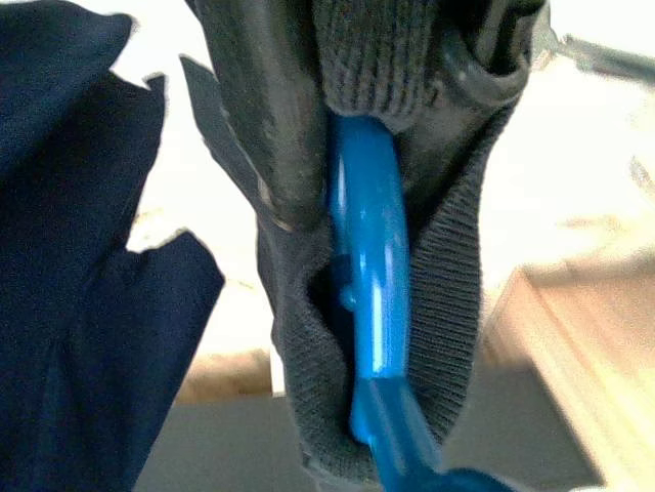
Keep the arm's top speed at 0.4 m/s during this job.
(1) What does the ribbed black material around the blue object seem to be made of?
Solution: Knitted fabric
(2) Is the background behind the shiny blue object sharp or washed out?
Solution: Washed out and blurry
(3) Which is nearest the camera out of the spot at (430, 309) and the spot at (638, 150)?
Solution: spot at (430, 309)
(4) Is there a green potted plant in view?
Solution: No, there is no green potted plant in view.
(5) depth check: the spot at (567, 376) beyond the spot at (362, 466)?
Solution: yep
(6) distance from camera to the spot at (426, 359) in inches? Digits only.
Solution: 3.4
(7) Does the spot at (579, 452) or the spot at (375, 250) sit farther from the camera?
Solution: spot at (579, 452)
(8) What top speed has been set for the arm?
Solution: The arm's top speed is set to 0.4 m/s.
